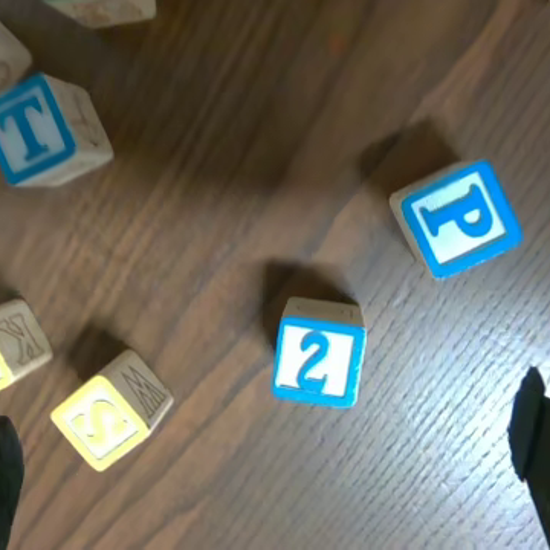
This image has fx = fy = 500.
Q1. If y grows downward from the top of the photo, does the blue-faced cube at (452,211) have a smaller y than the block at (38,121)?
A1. no

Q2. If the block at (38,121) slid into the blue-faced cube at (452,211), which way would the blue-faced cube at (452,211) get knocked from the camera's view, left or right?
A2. right

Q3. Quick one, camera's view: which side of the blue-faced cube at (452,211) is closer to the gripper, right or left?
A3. left

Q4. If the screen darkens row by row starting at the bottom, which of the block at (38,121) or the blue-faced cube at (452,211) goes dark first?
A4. the blue-faced cube

